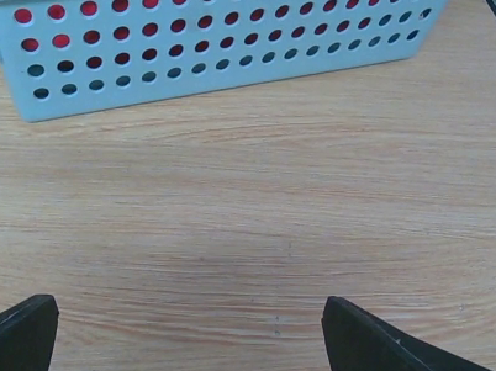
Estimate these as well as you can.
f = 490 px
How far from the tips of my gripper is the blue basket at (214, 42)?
My estimate: 17.4 cm.
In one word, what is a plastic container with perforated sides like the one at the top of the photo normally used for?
Storage
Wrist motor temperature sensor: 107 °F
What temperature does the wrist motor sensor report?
107 °F
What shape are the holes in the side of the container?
The holes are round or oval.
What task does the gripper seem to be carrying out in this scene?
It seems to be moving something to or from the container on the table, though the exact task isn't clear.
